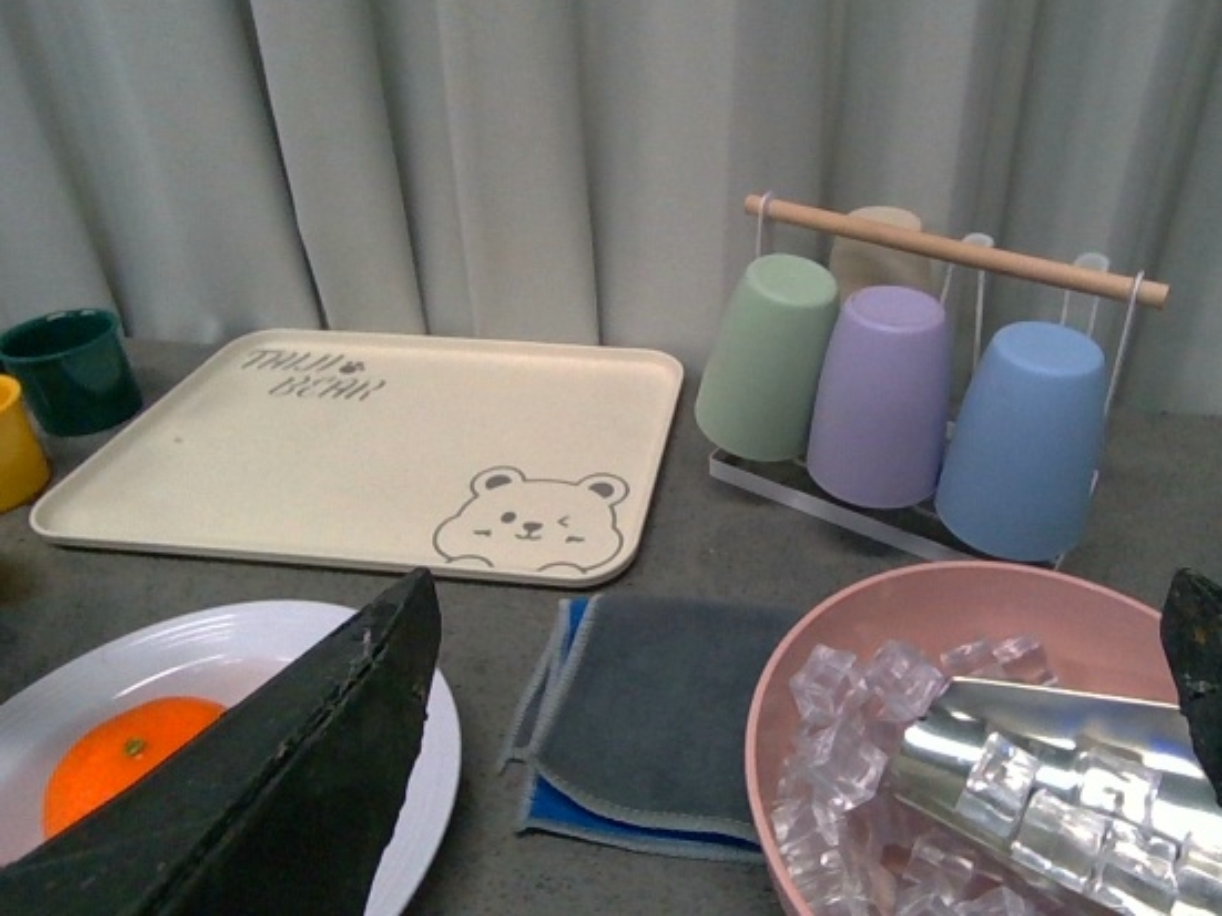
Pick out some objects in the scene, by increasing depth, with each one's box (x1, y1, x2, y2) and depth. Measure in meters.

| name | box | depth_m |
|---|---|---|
| clear ice cube | [1087, 821, 1178, 916] | 0.276 |
| clear ice cube | [1011, 790, 1109, 892] | 0.285 |
| clear ice cube | [1073, 745, 1162, 827] | 0.299 |
| clear ice cube | [956, 732, 1040, 838] | 0.299 |
| orange fruit | [42, 696, 224, 838] | 0.348 |
| clear ice cube | [787, 643, 865, 727] | 0.349 |
| clear ice cube | [991, 634, 1058, 688] | 0.367 |
| pink bowl | [745, 561, 1175, 916] | 0.372 |
| dark gray cloth | [506, 594, 798, 861] | 0.409 |
| pastel plastic cup | [936, 322, 1107, 563] | 0.430 |
| white plate | [0, 601, 461, 916] | 0.431 |
| pastel plastic cup | [807, 286, 951, 508] | 0.465 |
| pastel plastic cup | [694, 253, 838, 461] | 0.508 |
| cup drying rack | [707, 193, 1169, 561] | 0.537 |
| pastel plastic cup | [827, 206, 931, 302] | 0.568 |
| yellow cup | [0, 375, 51, 512] | 0.573 |
| beige bear tray | [31, 330, 683, 586] | 0.614 |
| pastel plastic cup | [0, 308, 142, 437] | 0.624 |

